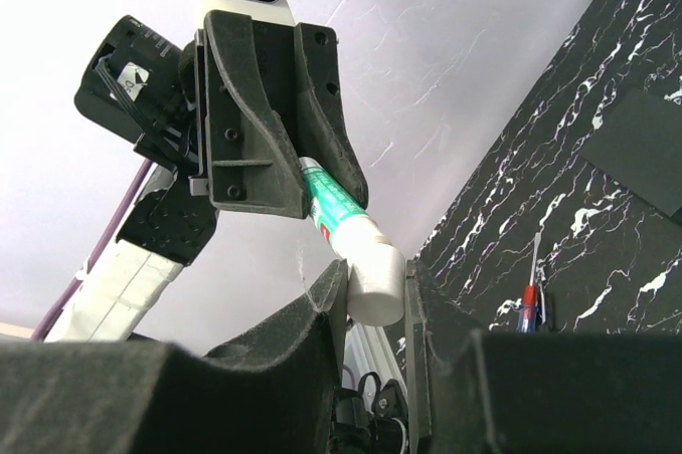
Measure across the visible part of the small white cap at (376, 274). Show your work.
Physical size ≈ 2.8 cm
Edges: (376, 243), (376, 325)
Size in pixels = 325 − 243 = 82 px
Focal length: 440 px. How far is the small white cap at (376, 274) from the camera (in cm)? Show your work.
Distance from the camera = focal length × physical size / size in pixels = 440 × 2.8 / 82 = 15.0 cm
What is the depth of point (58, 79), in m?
0.578
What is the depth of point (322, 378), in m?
0.070
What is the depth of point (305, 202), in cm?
18.2
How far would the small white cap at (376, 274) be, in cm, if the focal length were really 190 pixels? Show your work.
Distance from the camera = focal length × physical size / size in pixels = 190 × 2.8 / 82 = 6.5 cm
